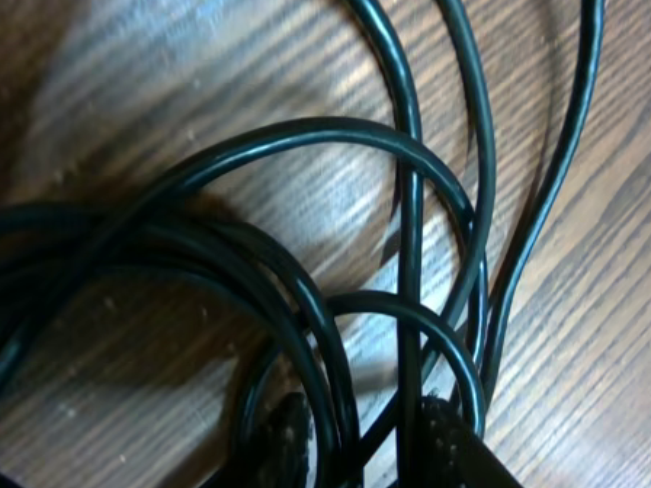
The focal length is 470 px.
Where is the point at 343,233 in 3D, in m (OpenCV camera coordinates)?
(0.004, -0.002, 0.107)

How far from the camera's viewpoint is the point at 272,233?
102 mm

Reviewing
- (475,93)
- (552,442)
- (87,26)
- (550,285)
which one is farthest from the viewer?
(552,442)

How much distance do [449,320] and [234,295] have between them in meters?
0.05

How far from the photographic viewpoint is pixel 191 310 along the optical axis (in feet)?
0.34

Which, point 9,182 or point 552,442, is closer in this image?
point 9,182

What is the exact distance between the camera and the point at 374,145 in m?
0.10

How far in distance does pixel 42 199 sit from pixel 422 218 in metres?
0.07

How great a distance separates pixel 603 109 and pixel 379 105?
0.07 metres

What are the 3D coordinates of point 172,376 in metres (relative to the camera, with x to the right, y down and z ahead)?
(-0.033, 0.029, 0.105)

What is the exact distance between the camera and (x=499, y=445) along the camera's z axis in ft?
0.48

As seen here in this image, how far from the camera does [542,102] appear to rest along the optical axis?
11.3cm

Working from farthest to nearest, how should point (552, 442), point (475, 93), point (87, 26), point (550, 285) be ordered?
point (552, 442), point (550, 285), point (475, 93), point (87, 26)

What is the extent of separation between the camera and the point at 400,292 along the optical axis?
111 mm

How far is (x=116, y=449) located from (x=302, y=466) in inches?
1.75

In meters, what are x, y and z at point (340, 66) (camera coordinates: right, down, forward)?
(0.003, -0.036, 0.097)

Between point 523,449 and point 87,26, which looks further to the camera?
point 523,449

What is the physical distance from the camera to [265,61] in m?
0.09

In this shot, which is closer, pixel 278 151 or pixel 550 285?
pixel 278 151

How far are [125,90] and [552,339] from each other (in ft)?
0.42

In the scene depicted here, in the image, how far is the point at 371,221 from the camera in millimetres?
108

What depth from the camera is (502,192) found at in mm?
117

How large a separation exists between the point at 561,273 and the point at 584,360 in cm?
3.6
